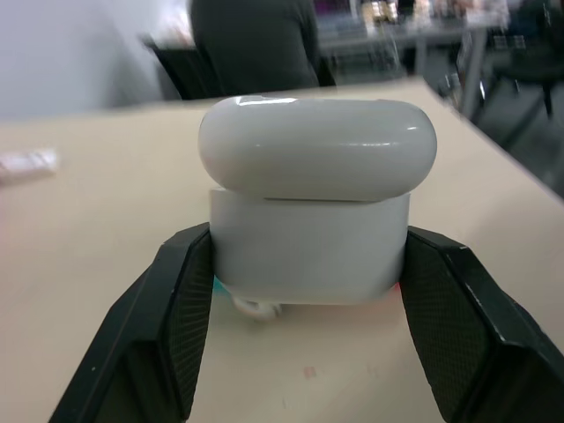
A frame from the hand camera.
Operator: What's the camera's distance to the case at <309, 247>? Report lengths in meters. Format: JSON
Robot: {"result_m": 0.09}
Operator: What distance is there between the surface at <469, 278> and the surface at <300, 290>? Report lengths in meters. Format: JSON
Robot: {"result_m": 0.04}
Operator: nearer the camera? the surface at <297, 45> or the surface at <420, 115>
Format: JSON
Robot: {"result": "surface at <420, 115>"}
Operator: Between the surface at <193, 30> and the surface at <300, 290>, what's closest to the camera? Format: JSON
Robot: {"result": "surface at <300, 290>"}
